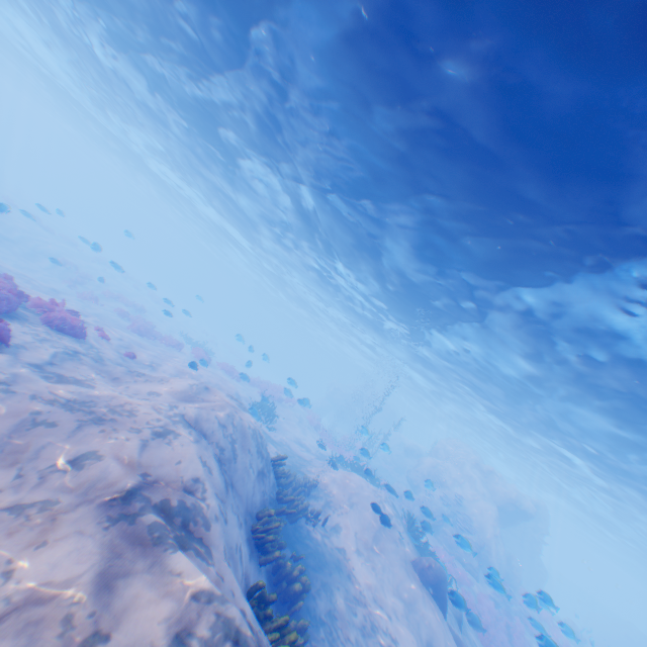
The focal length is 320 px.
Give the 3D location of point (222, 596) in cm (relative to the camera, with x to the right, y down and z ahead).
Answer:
(-97, 264, 312)

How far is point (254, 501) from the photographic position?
8.73 metres

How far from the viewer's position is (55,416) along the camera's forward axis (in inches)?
213

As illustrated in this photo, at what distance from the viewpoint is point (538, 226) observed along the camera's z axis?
920 centimetres

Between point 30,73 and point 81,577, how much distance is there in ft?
191

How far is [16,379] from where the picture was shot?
19.9ft

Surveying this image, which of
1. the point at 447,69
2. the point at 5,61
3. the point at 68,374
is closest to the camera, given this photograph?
the point at 447,69

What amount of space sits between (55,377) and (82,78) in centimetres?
3190

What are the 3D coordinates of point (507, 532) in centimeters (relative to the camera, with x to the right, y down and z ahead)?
(1880, 2128, 3297)

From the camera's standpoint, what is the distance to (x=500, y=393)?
2302cm

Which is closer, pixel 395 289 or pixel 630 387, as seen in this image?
pixel 630 387

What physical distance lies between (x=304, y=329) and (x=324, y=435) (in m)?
47.1

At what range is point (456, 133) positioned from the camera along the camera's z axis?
334 inches

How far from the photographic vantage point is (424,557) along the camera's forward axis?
12953mm

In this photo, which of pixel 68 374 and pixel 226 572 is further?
pixel 68 374

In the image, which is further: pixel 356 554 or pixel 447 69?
pixel 356 554

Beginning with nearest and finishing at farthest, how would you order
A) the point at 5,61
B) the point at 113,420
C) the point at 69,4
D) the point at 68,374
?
the point at 113,420 → the point at 68,374 → the point at 69,4 → the point at 5,61

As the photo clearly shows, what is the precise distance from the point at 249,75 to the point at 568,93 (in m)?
10.7

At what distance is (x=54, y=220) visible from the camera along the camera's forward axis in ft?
147

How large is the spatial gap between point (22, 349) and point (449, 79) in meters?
12.0

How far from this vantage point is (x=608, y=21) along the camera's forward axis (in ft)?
16.8

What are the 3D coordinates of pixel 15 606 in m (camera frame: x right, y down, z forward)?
(-2.64, 2.42, 2.78)

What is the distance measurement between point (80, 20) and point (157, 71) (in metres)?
6.05
